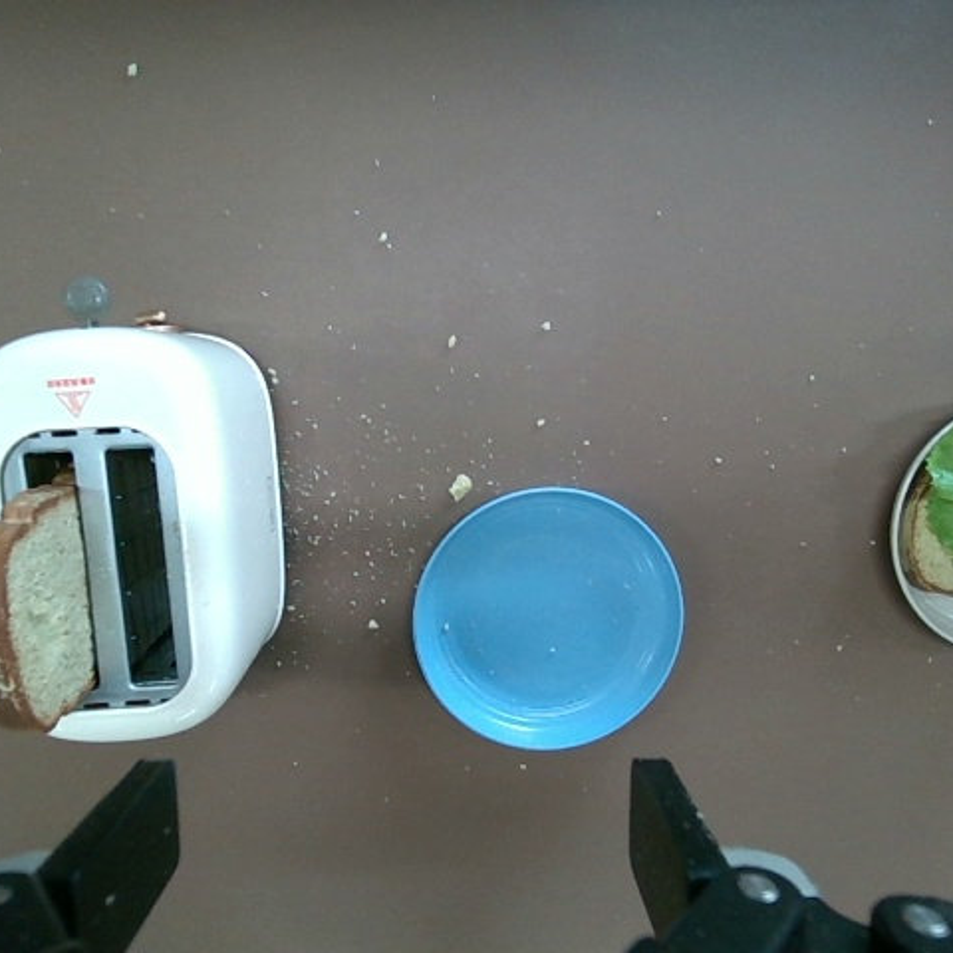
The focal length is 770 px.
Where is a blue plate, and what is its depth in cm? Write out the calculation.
Position in the image: (548, 606)
Endpoints: (413, 619), (681, 619)
Size in pixels = 681 - 413 = 268 px
True size: about 19.8 cm
Depth = focal length * true size / size in pixels = 770 * 19.8 / 268 = 56.9 cm
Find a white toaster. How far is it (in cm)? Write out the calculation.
Position in the image: (155, 411)
Endpoints: (90, 328), (120, 738)
Size in pixels = sqrt((120 - 90)^2 + (738 - 328)^2) = 411 px
True size: about 21.5 cm
Depth = focal length * true size / size in pixels = 770 * 21.5 / 411 = 40.3 cm
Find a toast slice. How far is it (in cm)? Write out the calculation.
Position in the image: (26, 604)
Endpoints: (14, 498), (39, 729)
Size in pixels = sqrt((39 - 14)^2 + (729 - 498)^2) = 232 px
True size: about 10.6 cm
Depth = focal length * true size / size in pixels = 770 * 10.6 / 232 = 35.2 cm
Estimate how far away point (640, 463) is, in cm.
57.1
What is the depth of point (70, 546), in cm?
38.6
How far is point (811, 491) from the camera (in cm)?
58.2
